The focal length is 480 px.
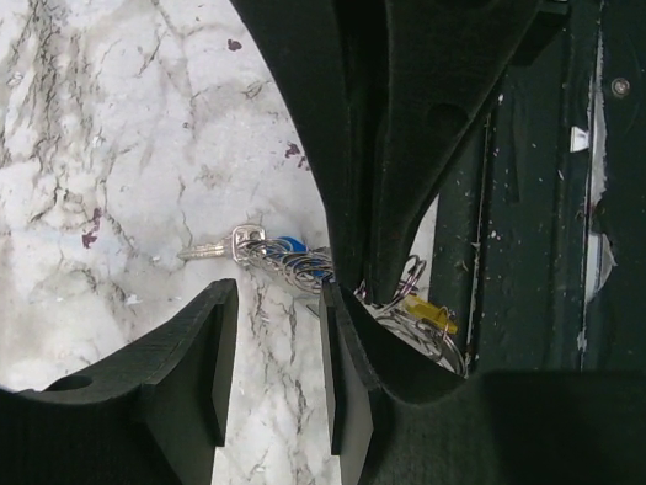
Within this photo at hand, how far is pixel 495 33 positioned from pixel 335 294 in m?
0.079

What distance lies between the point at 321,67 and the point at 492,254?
0.239m

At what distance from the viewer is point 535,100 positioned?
12.24 inches

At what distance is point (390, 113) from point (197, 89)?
0.234 m

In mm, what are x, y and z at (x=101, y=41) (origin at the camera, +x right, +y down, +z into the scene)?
(-143, -130, 300)

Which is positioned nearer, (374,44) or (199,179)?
(374,44)

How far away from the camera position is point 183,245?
28.9 centimetres

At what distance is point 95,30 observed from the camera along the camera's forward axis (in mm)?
300

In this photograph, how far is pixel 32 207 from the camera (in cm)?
28.7

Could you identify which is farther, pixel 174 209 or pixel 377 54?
pixel 174 209

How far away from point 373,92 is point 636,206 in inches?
10.73

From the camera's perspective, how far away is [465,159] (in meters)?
0.308

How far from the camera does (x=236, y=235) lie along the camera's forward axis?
291mm

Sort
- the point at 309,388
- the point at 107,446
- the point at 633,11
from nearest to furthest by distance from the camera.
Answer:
the point at 107,446
the point at 309,388
the point at 633,11

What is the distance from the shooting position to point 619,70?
311 millimetres

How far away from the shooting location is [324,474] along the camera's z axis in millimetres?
280

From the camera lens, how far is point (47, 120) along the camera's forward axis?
11.52 inches

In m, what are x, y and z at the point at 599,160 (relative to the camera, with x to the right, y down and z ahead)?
(0.172, -0.051, 0.305)

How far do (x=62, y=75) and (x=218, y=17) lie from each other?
107 mm

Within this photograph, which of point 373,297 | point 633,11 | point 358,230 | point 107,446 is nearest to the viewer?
point 107,446

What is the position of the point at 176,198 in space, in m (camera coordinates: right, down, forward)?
(-0.090, -0.027, 0.292)

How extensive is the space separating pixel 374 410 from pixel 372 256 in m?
0.080

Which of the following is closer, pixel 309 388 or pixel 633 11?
pixel 309 388
